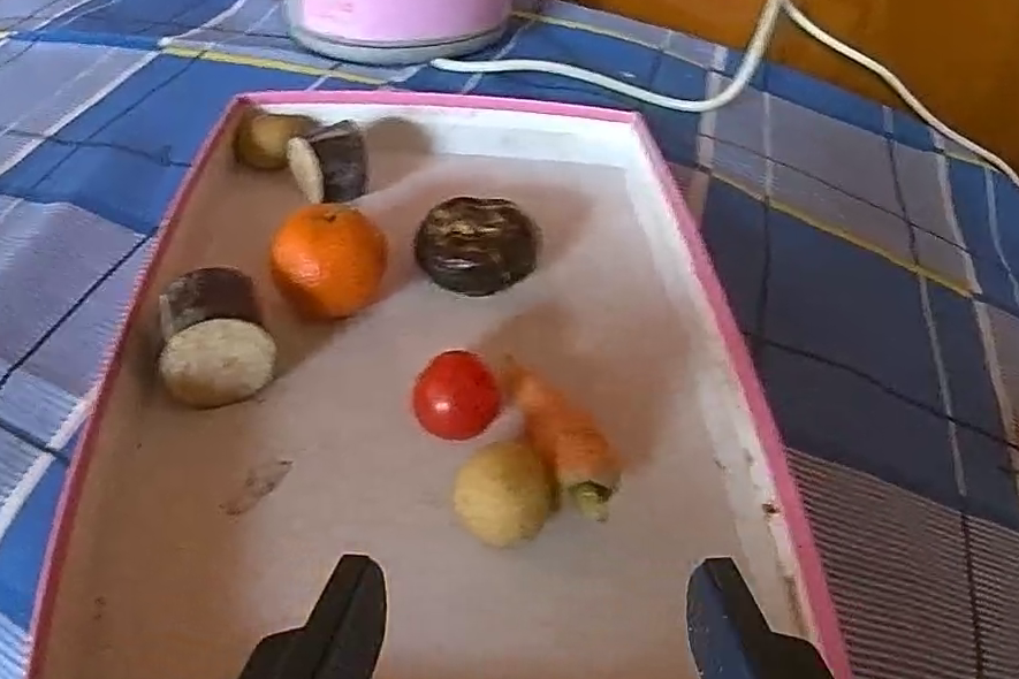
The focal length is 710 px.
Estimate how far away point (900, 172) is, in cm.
40.7
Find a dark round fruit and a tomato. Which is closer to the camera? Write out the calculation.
Dark round fruit: at (477, 245), depth ≈ 23.7 cm
Tomato: at (456, 395), depth ≈ 19.5 cm
Comparison: 19.5 < 23.7
Closer: tomato
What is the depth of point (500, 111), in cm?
30.1
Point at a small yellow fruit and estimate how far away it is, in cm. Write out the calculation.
Pixel: (502, 495)
Edge pixels: (481, 449), (527, 541)
Apparent size = √((527 - 481)² + (541 - 449)²) = 103 px
True size ≈ 2.6 cm
Depth = focal length × true size / apparent size = 710 × 2.6 / 103 = 17.9 cm
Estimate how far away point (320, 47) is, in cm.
37.0
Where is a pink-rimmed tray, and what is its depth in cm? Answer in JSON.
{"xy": [743, 382], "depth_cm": 20.6}
